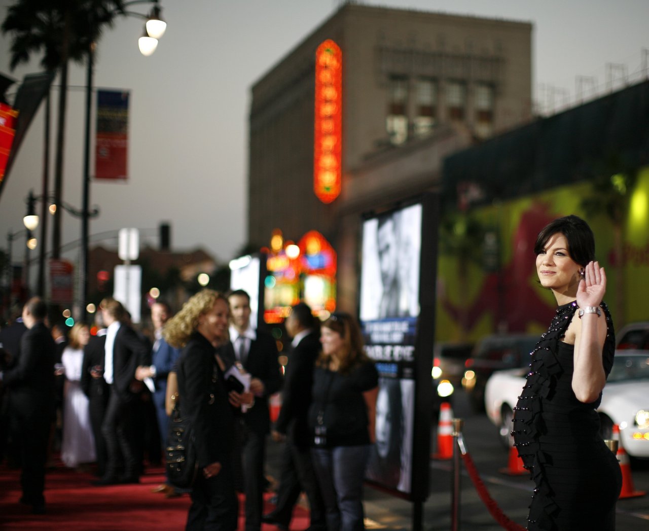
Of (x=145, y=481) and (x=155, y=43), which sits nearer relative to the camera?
(x=145, y=481)

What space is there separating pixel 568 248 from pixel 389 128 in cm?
7355

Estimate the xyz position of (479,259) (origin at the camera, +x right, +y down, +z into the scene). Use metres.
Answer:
(7.75, -0.30, 45.22)

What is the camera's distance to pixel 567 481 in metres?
3.33

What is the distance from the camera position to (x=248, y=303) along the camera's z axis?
327 inches

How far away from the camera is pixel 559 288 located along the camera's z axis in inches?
139

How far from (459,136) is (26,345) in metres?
43.4

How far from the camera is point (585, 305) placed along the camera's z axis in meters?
3.26

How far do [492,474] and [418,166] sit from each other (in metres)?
44.1

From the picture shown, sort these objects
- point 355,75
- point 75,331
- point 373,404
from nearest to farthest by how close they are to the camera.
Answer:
point 373,404 → point 75,331 → point 355,75

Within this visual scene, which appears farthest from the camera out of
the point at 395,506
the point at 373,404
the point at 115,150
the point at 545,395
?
the point at 115,150

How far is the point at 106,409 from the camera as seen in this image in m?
10.9

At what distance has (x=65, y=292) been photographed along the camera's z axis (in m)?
22.8

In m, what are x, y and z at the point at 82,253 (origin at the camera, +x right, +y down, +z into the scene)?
(-5.00, -0.24, 18.77)

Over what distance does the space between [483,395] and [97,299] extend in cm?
5317

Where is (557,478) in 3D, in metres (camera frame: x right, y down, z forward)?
(0.86, 0.79, 3.35)

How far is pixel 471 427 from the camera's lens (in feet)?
59.3

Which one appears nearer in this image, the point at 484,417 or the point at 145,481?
the point at 145,481

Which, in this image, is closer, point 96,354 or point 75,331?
point 96,354

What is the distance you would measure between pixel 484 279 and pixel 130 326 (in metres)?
36.4

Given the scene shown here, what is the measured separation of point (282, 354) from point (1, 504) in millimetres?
33572

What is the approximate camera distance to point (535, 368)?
3471mm

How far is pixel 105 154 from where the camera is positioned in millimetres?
17562
